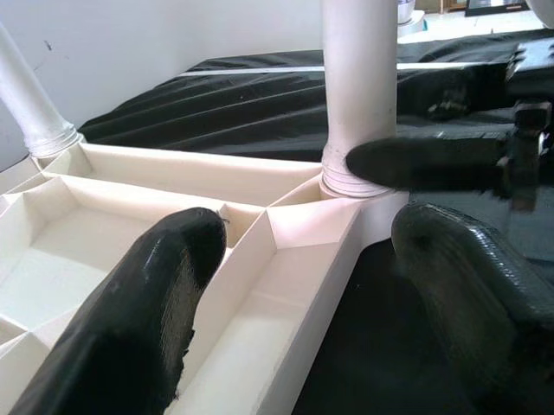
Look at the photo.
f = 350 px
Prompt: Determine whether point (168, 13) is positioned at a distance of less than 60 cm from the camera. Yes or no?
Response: No

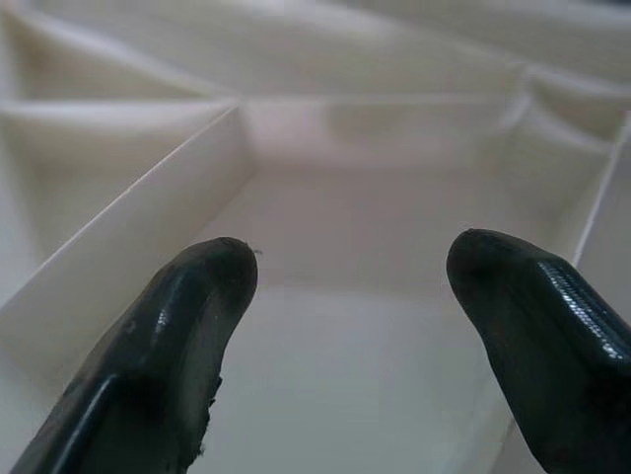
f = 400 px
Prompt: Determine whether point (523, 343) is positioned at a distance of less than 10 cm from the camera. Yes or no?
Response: Yes

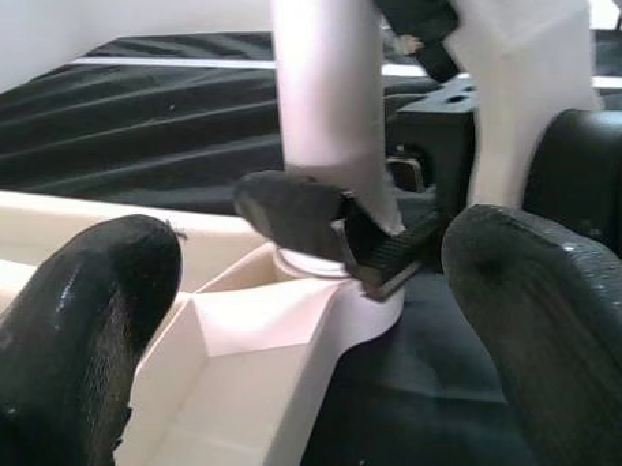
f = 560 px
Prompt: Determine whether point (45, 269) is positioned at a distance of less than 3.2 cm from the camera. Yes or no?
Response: No

